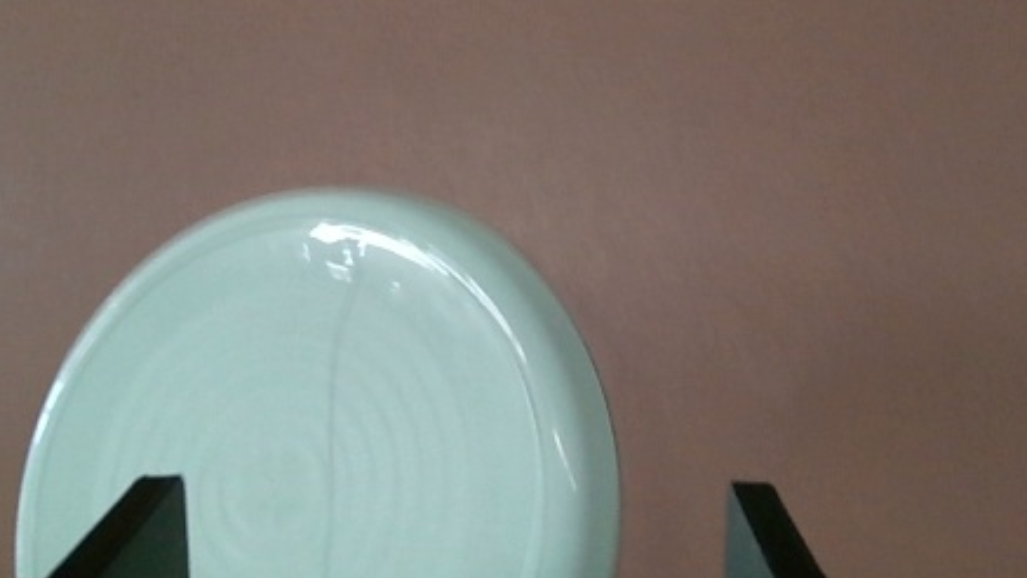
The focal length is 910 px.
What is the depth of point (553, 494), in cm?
23.6
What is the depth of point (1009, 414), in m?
0.227
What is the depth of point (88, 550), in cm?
12.3
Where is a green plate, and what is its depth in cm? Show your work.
Pixel: (370, 393)
Endpoints: (31, 449), (614, 449)
Span in the image = 614 - 31 = 583 px
Real span ~ 17.5 cm
Depth = focal length * real span / span in the image = 910 * 17.5 / 583 = 27.3 cm
